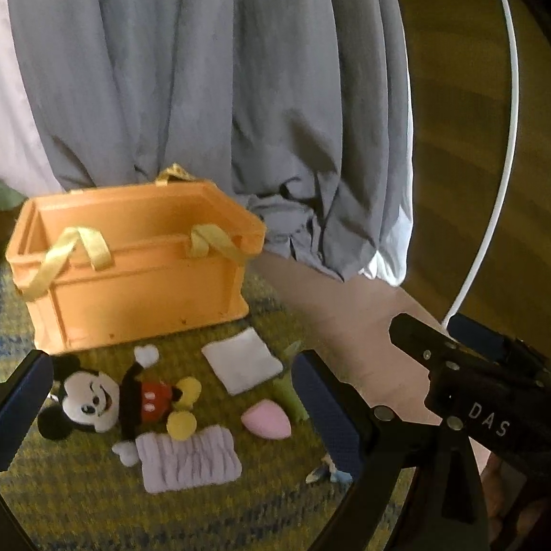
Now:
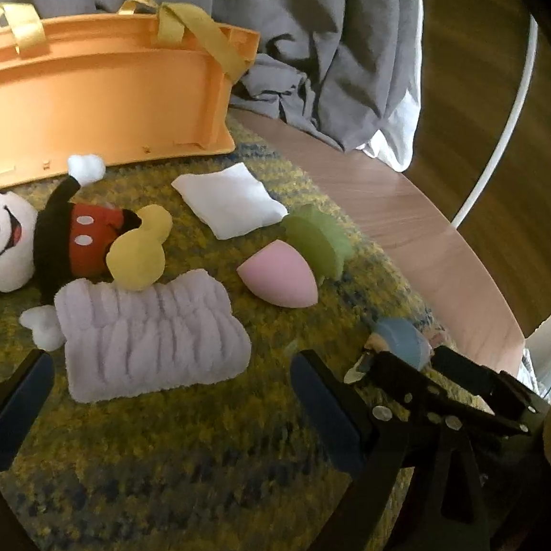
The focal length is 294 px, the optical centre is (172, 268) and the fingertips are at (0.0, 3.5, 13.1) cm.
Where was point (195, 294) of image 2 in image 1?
[212, 441]
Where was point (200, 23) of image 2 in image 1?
[219, 242]
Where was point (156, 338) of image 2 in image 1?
[191, 464]
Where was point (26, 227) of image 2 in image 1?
[114, 398]
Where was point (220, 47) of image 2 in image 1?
[235, 254]
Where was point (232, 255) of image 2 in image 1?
[239, 403]
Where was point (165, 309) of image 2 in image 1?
[196, 448]
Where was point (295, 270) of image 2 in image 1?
[277, 418]
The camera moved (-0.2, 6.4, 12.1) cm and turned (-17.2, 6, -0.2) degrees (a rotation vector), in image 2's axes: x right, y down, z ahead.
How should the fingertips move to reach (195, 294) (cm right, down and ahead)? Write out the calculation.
In image 1: (212, 441)
Lens distortion: too large to triangulate
Depth by eye ≈ 13.2 cm
Right of the camera = (x - centre x) · depth / focal length = (195 - 172) · 13.2 / 294 = 1.0 cm
Down from the camera = (y - centre y) · depth / focal length = (294 - 268) · 13.2 / 294 = 1.2 cm
Offset = (right, down, depth) - fingertips = (1.0, 1.2, 13.2) - (0.0, 3.5, 13.1) = (1.0, -2.3, 0.1) cm
Between the fingers? no
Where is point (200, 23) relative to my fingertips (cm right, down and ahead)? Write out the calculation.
In image 1: (219, 242)
Lens distortion: too large to triangulate
Depth by eye ≈ 15.7 cm
Right of the camera ≈ 2.0 cm
Down from the camera ≈ -17.7 cm
Offset = (right, down, depth) - fingertips = (2.0, -17.7, 15.7) - (0.0, 3.5, 13.1) = (2.0, -21.2, 2.6) cm
Between the fingers? no
